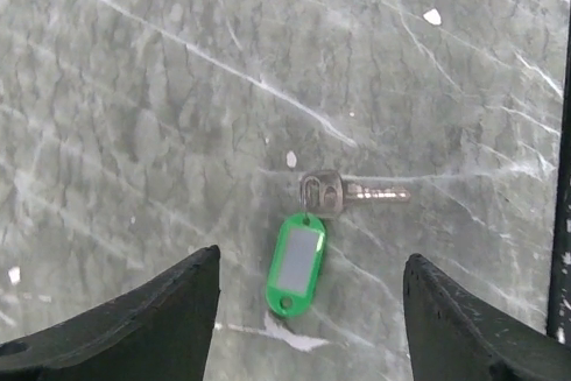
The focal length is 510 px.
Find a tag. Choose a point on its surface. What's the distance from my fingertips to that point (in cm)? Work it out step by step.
Where the fingertips would meet: at (310, 262), depth ≈ 14.9 cm
Tag: at (300, 249), depth ≈ 23.9 cm
Forward = object depth − fingertip depth = 23.9 − 14.9 = 9.0 cm
Right of the fingertips ≈ -0.8 cm
Down from the fingertips ≈ 0.4 cm
Total distance = √(forward² + right² + down²) = √(9.0² + (-0.8)² + 0.4²) = 9.0 cm
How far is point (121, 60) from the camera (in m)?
0.256
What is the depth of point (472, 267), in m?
0.245
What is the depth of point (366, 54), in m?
0.260
